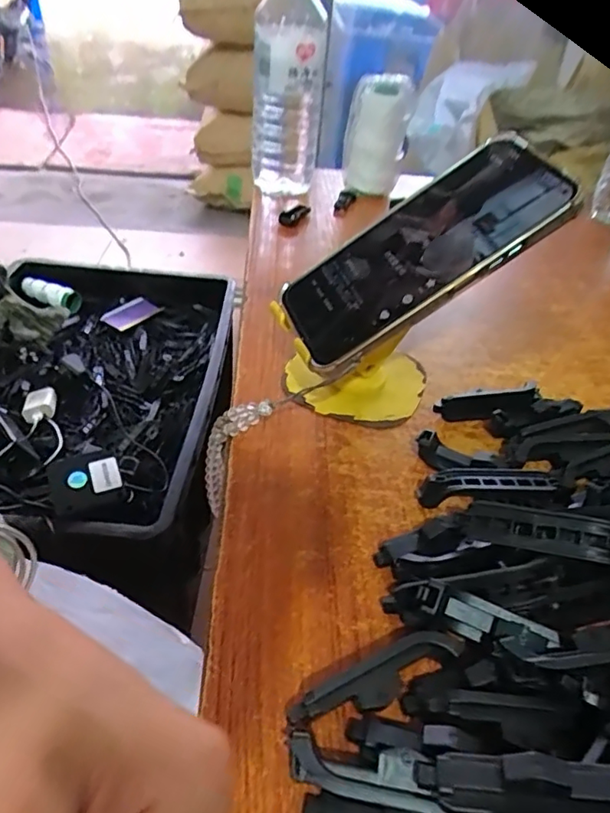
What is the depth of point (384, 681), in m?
0.215
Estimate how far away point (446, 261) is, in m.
0.319
